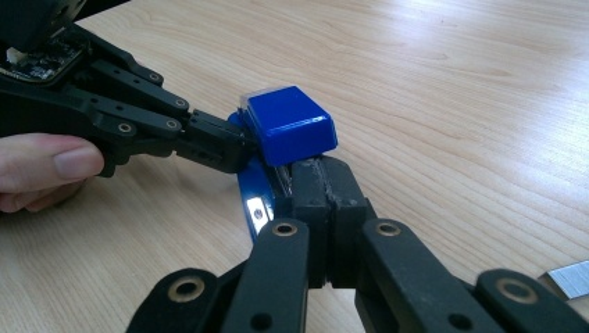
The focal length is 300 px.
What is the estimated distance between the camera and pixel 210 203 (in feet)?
0.597

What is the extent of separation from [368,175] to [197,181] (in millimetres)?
108

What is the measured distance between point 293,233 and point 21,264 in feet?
0.613

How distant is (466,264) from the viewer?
0.145 meters

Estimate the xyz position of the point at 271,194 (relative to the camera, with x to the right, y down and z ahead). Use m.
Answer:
(-0.012, 0.015, 0.159)

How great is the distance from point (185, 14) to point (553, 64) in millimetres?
388

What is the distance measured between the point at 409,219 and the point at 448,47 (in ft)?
0.636

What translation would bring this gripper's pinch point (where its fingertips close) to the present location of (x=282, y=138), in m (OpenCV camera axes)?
(-0.013, -0.018, 0.010)

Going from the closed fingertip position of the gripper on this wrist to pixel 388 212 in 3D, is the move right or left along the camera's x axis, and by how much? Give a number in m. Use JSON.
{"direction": "right", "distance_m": 0.043}

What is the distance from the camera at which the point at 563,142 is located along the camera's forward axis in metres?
0.190

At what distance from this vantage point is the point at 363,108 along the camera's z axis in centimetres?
22.8

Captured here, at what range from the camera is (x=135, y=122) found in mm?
140

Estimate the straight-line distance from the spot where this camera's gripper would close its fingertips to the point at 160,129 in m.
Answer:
0.084

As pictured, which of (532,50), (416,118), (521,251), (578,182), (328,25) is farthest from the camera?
(328,25)

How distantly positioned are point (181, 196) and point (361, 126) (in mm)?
130

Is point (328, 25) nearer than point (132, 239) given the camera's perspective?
No

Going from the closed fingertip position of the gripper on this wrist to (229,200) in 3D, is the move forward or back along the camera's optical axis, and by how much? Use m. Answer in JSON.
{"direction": "forward", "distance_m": 0.070}

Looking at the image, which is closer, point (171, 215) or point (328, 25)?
point (171, 215)

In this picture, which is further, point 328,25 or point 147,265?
point 328,25

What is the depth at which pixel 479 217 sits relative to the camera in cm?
16.1

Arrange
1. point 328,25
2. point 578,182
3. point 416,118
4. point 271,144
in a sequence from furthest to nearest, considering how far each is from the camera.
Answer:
point 328,25 → point 416,118 → point 578,182 → point 271,144

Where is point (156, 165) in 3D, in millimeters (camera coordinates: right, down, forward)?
(-95, 0, 207)

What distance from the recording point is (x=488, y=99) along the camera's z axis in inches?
8.78

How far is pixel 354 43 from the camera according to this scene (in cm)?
29.4

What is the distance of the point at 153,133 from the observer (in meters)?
0.146

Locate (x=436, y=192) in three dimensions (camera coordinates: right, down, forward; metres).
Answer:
(0.082, 0.015, 0.173)

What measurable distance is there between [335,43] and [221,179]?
18.7 cm
